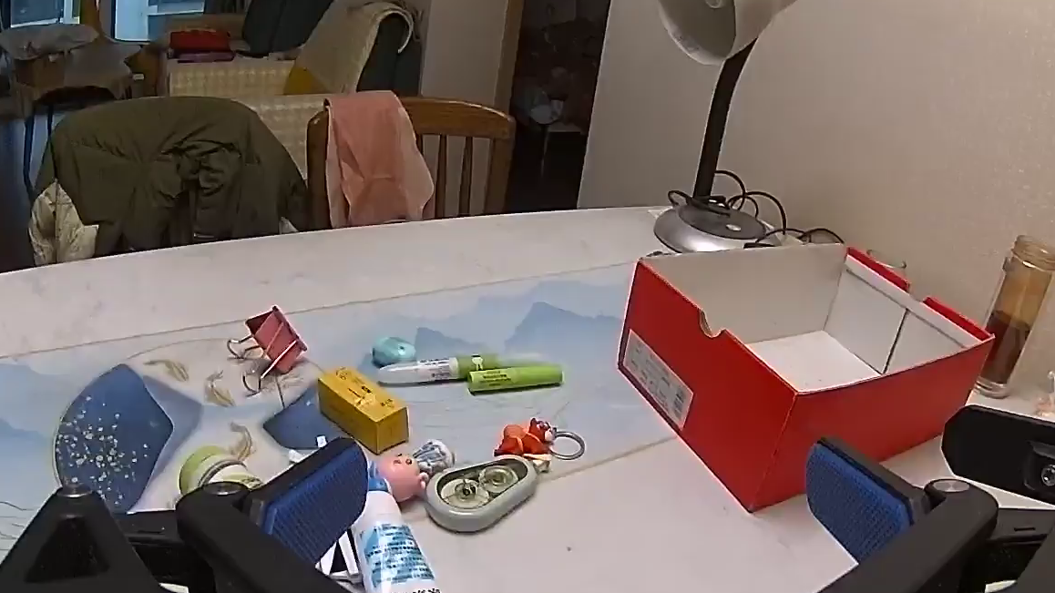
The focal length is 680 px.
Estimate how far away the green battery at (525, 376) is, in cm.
58.7
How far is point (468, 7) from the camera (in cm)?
225.0
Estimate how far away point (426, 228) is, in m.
0.849
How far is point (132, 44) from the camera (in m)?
3.436
